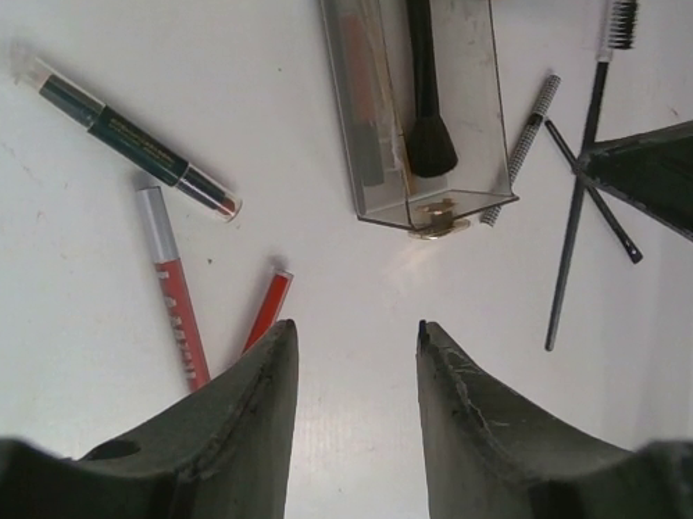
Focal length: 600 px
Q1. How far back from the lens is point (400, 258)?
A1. From the viewpoint of this photo, point (400, 258) is 0.408 m away.

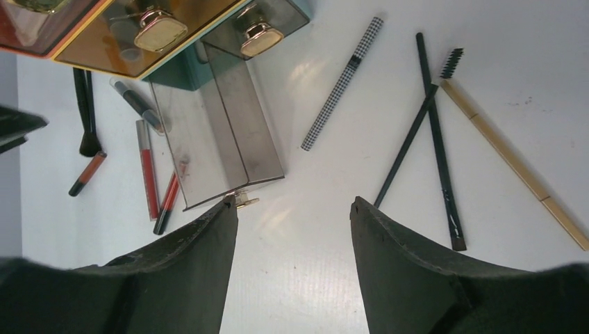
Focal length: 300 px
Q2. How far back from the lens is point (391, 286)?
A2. From the viewpoint of this photo, point (391, 286) is 0.088 m away.

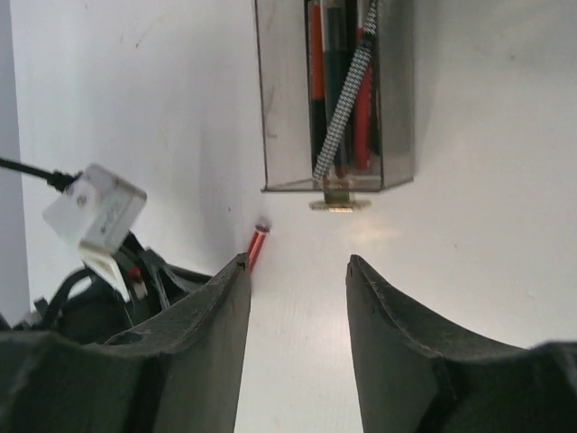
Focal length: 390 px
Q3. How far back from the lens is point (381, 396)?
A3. From the viewpoint of this photo, point (381, 396) is 0.082 m away.

